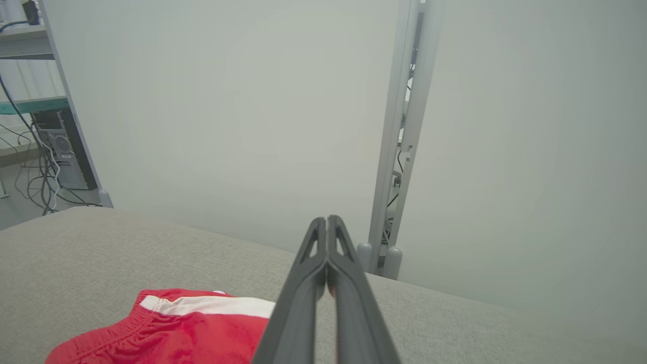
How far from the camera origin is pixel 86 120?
2.393 ft

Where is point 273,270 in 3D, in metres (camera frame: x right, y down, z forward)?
(-0.072, 0.134, 0.375)

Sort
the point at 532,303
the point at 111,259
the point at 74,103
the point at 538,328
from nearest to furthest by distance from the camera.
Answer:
the point at 538,328
the point at 111,259
the point at 532,303
the point at 74,103

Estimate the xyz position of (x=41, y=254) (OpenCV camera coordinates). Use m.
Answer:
(-0.467, 0.122, 0.392)

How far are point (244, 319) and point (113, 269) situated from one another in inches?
10.49

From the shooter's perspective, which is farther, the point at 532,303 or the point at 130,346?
the point at 532,303

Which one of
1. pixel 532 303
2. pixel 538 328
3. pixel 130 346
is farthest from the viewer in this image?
pixel 532 303

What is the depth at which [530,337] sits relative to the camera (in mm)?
278

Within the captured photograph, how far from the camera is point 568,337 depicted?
27.8cm

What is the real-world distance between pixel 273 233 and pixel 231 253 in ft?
0.902

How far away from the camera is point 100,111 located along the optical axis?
701 mm

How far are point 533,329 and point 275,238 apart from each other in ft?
1.825

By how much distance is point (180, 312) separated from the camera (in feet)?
0.798

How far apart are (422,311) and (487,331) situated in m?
0.073

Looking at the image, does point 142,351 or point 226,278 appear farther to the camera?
point 226,278

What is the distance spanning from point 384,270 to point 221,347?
1.577 ft

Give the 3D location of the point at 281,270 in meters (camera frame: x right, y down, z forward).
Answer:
(-0.059, 0.134, 0.373)

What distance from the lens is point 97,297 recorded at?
309 mm

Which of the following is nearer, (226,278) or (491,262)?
(226,278)

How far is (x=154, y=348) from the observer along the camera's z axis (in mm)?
207

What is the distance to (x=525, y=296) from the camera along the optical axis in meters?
0.526

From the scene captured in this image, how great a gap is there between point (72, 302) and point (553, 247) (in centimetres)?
79.0

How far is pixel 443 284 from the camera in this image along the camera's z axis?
1.923ft
